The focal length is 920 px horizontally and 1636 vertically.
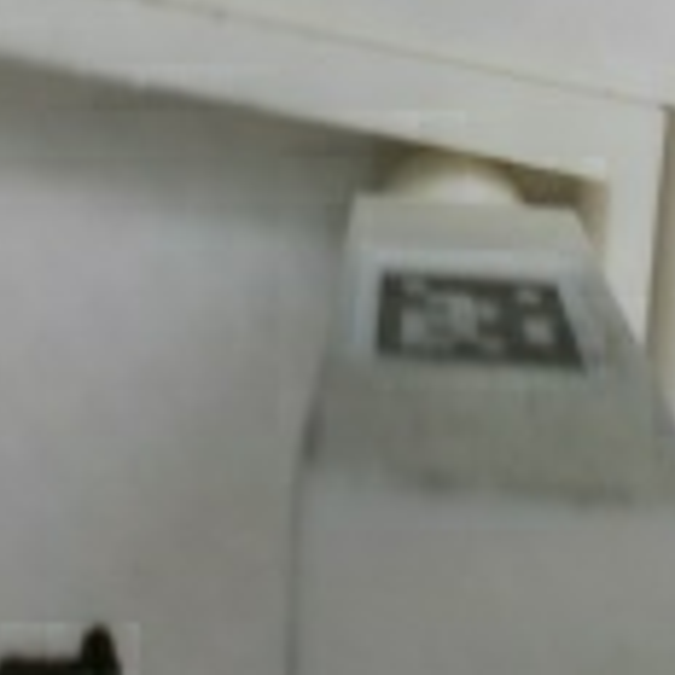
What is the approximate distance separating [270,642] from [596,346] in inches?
3.58

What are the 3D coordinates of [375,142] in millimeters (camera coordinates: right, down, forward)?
(6, -18, 152)

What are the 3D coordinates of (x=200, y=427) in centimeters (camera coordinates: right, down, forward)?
(-2.3, 0.9, 16.3)

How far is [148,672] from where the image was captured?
0.559 ft

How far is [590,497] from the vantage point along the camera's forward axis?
2.60 inches

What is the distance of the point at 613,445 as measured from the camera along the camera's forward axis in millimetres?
73

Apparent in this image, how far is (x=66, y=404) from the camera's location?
16.4 cm

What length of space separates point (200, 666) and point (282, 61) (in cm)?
7.1

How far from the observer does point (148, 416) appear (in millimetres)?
164

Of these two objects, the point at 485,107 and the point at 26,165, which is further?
the point at 26,165

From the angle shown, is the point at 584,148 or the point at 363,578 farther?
the point at 584,148

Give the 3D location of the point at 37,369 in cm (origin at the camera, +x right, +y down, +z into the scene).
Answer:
(-5.1, 0.3, 16.4)

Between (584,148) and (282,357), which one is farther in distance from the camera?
(282,357)

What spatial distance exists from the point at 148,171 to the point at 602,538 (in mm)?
108

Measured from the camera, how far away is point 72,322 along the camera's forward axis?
0.532 ft

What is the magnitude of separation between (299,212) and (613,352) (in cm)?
7.6

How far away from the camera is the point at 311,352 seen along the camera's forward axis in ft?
0.52

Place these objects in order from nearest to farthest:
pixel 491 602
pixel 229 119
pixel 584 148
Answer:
1. pixel 491 602
2. pixel 584 148
3. pixel 229 119

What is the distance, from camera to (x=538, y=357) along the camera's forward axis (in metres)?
0.09

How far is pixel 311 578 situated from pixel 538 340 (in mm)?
34

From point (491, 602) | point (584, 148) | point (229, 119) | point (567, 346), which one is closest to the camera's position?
point (491, 602)

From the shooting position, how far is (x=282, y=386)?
0.527 feet
